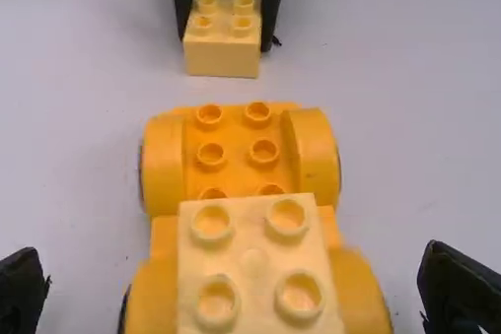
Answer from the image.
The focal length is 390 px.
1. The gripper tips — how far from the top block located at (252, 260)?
1.5 cm.
